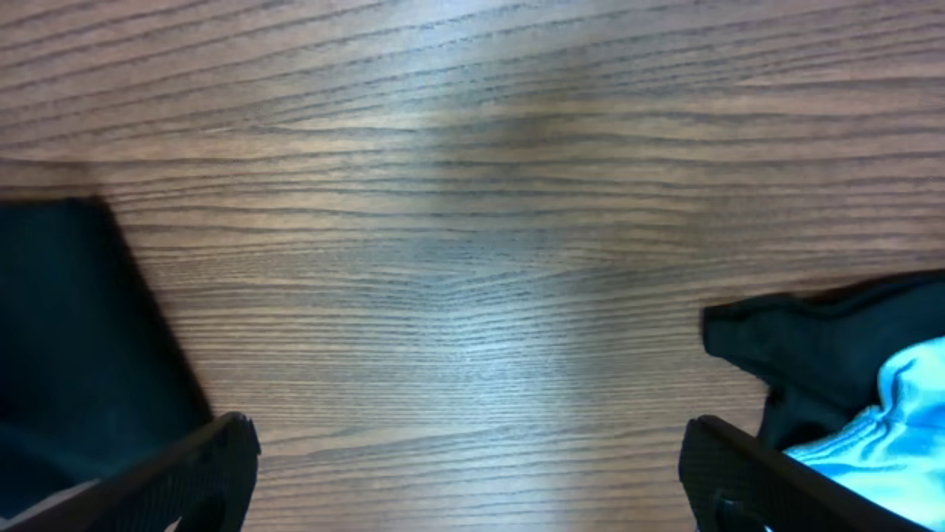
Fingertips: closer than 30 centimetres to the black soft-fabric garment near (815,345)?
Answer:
yep
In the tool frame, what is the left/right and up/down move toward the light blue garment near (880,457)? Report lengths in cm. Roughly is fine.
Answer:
right by 19 centimetres, then down by 11 centimetres
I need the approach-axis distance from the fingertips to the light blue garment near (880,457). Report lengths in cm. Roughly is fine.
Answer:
10 centimetres
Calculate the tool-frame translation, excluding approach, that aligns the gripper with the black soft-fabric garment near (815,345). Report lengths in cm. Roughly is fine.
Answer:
right by 15 centimetres, then down by 5 centimetres
